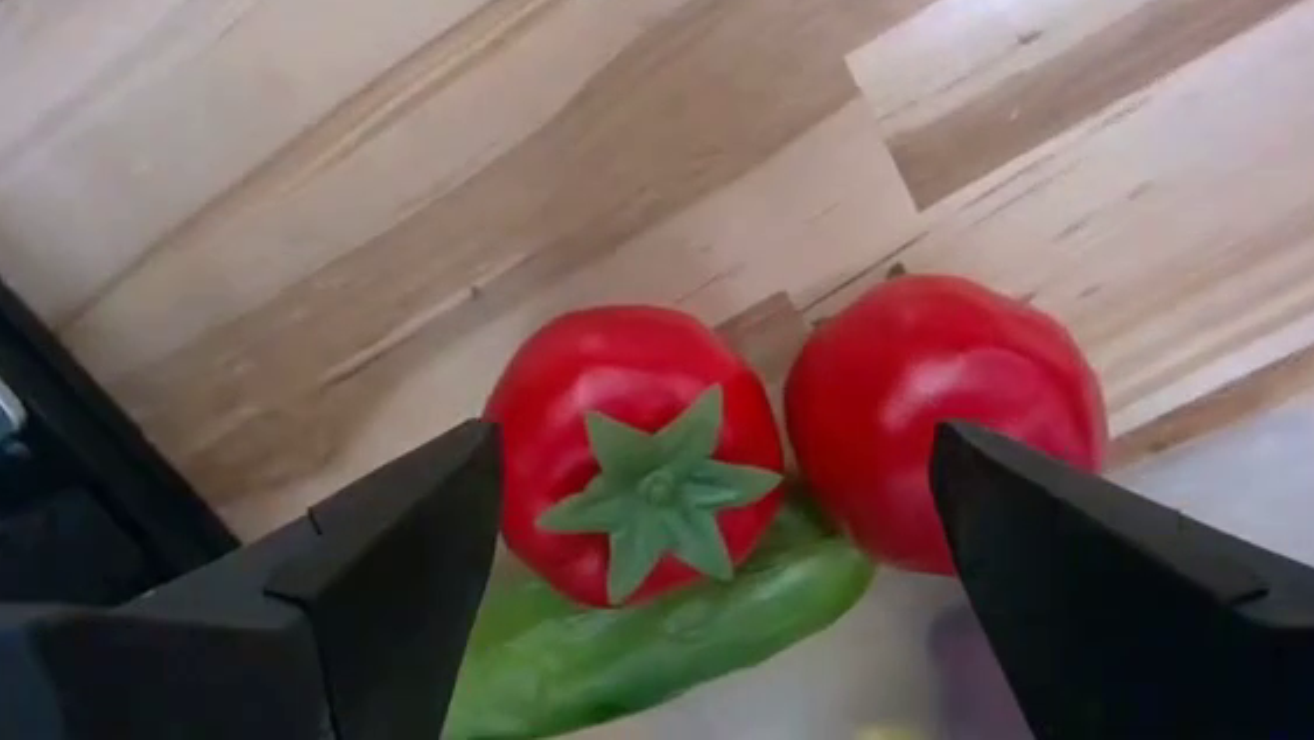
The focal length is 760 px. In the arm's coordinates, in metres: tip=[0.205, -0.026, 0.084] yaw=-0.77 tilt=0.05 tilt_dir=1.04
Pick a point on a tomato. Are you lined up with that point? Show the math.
Tomato: pixel (635, 454)
Spot straight below the gripper: (708, 331)
Offset right in the image ≈ -0.015 m
Offset up in the image ≈ -0.019 m
Image right, in the arm's axes = (cos(yaw), sin(yaw)) = (cos(-0.77), sin(-0.77)) = (0.718, -0.696)
Image up, in the arm's axes = (-sin(yaw), cos(yaw)) = (0.696, 0.718)
Move = offset right * image right + offset up * image up = -0.015 * (0.718, -0.696) + (-0.019) * (0.696, 0.718) = (-0.024, -0.003) m
Target = tip + move = (0.205, -0.026) + (-0.024, -0.003) = (0.181, -0.029) m
Distance to move = sqrt((-0.024)^2 + (-0.003)^2) = 0.024 m
Lined up (within 0.02 m)? 0.024 >= 0.02, so no
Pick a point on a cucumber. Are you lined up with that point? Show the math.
Cucumber: pixel (666, 624)
Spot straight below the gripper: (708, 331)
Offset right in the image ≈ -0.009 m
Offset up in the image ≈ -0.083 m
Image right, in the arm's axes = (cos(yaw), sin(yaw)) = (cos(-0.77), sin(-0.77)) = (0.718, -0.696)
Image up, in the arm's axes = (-sin(yaw), cos(yaw)) = (0.696, 0.718)
Move = offset right * image right + offset up * image up = -0.009 * (0.718, -0.696) + (-0.083) * (0.696, 0.718) = (-0.064, -0.053) m
Target = tip + move = (0.205, -0.026) + (-0.064, -0.053) = (0.141, -0.079) m
Distance to move = sqrt((-0.064)^2 + (-0.053)^2) = 0.083 m
Lined up (within 0.02 m)? 0.083 >= 0.02, so no
